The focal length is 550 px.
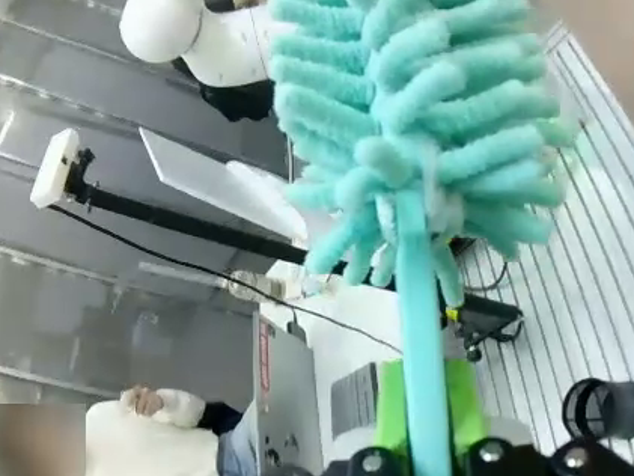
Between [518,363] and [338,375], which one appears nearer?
[518,363]

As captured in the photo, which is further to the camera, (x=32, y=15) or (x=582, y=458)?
(x=32, y=15)

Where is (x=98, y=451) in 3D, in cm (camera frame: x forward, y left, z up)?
(123.7, 55.5, -53.3)

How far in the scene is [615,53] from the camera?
60.6 cm

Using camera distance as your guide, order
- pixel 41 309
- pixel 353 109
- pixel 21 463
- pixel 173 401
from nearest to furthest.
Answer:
pixel 353 109
pixel 21 463
pixel 173 401
pixel 41 309

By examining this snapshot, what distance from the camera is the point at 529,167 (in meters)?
0.134

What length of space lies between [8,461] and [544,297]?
126.8 centimetres

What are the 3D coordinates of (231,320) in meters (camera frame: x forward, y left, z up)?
(2.846, 0.456, -0.432)

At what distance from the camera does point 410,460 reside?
114mm

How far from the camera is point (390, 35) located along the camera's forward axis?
13.8cm

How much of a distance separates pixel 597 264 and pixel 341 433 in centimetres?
55.0

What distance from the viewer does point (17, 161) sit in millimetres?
2747

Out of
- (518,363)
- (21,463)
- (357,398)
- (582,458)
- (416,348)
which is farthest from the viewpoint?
(21,463)

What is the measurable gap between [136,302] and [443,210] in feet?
8.809

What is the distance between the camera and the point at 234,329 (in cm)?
282.4

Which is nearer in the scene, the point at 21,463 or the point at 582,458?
the point at 582,458

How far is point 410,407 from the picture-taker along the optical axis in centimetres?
11.9

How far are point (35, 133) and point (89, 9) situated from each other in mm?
1329

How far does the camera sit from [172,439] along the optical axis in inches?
52.38

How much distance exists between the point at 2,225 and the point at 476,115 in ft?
9.488

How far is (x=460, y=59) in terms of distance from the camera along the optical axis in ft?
0.441

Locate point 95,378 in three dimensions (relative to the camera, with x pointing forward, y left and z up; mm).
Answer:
(2318, 1018, -640)

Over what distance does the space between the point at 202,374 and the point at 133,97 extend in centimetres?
192.7
